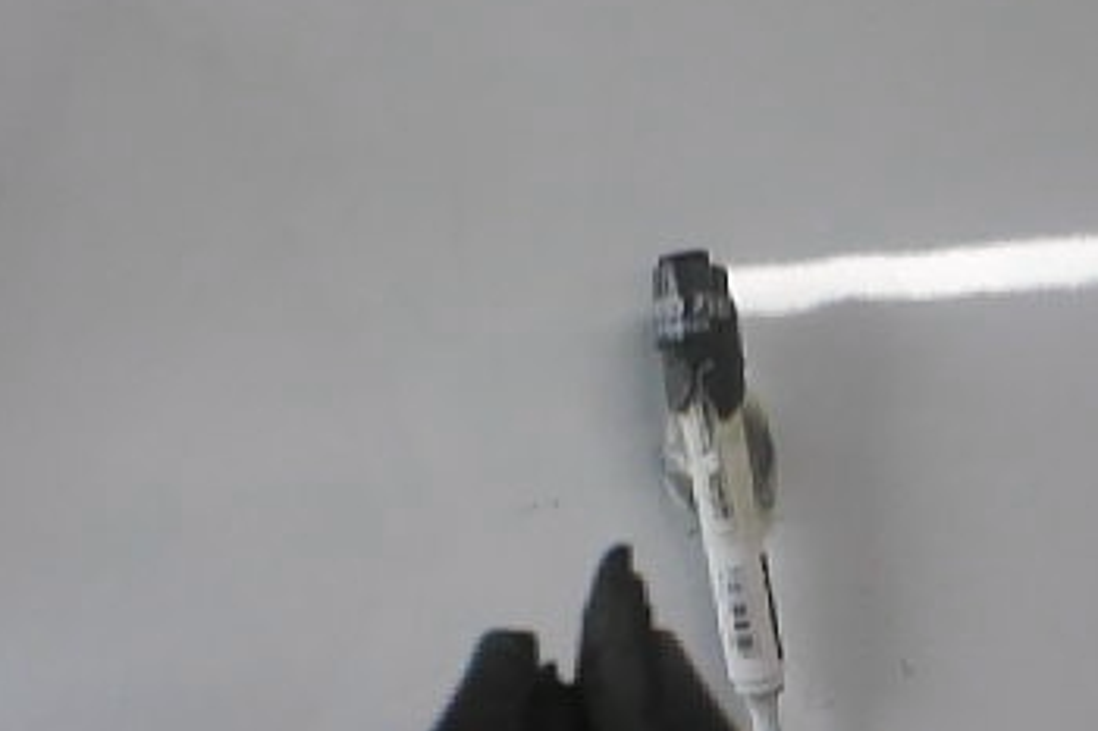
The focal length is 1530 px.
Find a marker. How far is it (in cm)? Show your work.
Location: (713, 418)
Opposite edges: (671, 254), (781, 692)
Apparent size = sqrt((781 - 671)**2 + (692 - 254)**2) = 452 px
True size ~ 11.6 cm
Depth = focal length * true size / apparent size = 1530 * 11.6 / 452 = 39.3 cm
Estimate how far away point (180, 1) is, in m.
0.420
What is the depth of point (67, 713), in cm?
42.1
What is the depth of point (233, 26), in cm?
41.9
